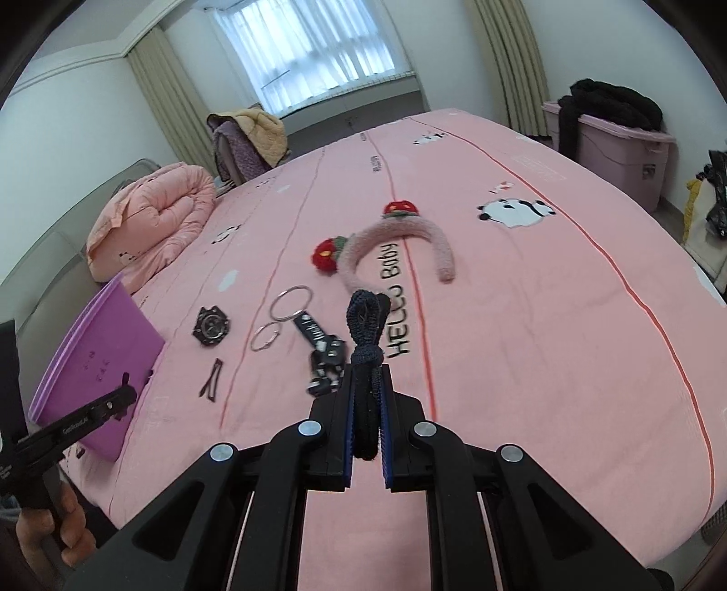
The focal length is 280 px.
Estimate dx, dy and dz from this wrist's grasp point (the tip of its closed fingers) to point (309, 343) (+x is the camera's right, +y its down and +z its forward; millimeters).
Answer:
(-69, 4, 202)

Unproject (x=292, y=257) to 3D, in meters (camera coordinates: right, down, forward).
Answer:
(-0.139, -0.100, 0.513)

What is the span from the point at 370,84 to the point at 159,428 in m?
2.645

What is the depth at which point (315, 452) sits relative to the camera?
68mm

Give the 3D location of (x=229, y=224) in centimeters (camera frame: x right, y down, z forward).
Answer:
(-51.9, -32.7, 94.4)

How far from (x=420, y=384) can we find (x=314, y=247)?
0.356 meters

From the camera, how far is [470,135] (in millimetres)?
682

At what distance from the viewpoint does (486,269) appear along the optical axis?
30.4cm

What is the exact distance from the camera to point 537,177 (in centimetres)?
40.3

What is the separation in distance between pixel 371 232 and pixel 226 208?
3.729 ft

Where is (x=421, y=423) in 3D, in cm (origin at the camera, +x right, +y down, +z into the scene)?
(1.6, 3.3, 7.5)

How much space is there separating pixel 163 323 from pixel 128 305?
0.171m

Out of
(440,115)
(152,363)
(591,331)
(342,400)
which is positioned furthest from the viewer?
(440,115)

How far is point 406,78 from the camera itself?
178.5 cm

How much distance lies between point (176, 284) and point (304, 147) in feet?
7.850

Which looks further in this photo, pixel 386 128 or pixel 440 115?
pixel 386 128

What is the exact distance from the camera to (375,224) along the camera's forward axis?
0.406m

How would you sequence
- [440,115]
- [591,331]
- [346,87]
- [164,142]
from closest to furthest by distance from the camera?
[591,331] < [440,115] < [164,142] < [346,87]

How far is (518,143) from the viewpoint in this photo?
21.54 inches

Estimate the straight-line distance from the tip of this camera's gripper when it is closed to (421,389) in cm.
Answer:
12.3

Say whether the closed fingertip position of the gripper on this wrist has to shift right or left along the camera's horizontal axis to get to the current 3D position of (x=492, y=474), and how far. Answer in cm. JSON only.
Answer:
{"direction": "right", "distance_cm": 3.2}

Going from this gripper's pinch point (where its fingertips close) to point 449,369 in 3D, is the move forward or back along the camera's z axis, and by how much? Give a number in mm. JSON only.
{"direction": "forward", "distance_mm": 111}

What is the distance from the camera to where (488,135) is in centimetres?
64.3

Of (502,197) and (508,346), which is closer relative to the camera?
(508,346)

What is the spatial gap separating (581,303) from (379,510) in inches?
10.46

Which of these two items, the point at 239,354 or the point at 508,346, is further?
the point at 239,354

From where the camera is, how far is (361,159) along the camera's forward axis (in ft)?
2.869
